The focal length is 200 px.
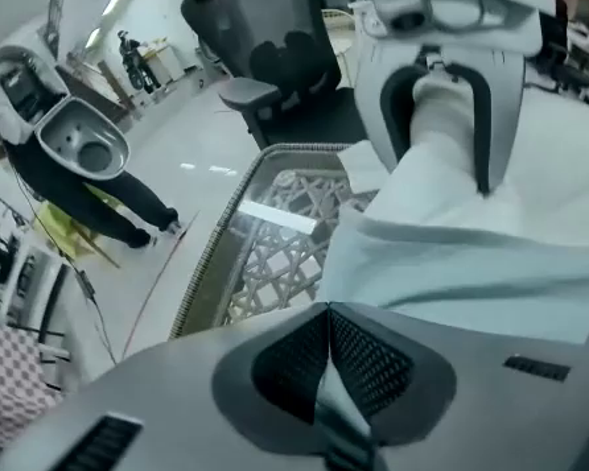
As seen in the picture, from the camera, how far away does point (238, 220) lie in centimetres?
29.3

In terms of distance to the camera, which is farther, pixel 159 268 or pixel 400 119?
pixel 159 268

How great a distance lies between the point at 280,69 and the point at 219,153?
117.4 centimetres

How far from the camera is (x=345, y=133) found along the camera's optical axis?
0.588m

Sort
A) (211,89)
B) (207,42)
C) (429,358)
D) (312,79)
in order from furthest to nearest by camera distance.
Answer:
(211,89), (312,79), (207,42), (429,358)

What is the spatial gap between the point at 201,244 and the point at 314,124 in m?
0.971

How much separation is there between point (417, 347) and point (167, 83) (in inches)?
211.91

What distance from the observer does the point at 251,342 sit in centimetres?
7.2

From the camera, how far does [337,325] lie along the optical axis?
0.101 m

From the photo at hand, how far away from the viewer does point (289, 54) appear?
0.574 meters

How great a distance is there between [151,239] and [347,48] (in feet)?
6.542

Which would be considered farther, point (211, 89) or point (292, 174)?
point (211, 89)

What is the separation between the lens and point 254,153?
1462 mm

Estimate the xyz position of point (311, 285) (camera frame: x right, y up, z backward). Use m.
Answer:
(0.018, -0.057, -0.224)

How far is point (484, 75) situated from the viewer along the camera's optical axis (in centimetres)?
5.4

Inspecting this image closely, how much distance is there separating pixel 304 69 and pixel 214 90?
2778 millimetres

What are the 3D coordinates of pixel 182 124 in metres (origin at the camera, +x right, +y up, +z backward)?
(-1.486, 1.356, -2.210)

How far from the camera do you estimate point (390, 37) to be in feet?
0.232

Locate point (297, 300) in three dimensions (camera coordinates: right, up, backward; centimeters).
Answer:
(0.3, -7.3, -22.3)

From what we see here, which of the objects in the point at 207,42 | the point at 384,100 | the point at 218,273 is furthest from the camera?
the point at 207,42

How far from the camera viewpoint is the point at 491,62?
4.7cm

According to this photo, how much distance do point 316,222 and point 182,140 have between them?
2.390 meters

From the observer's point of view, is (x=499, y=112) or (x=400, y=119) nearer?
(x=499, y=112)
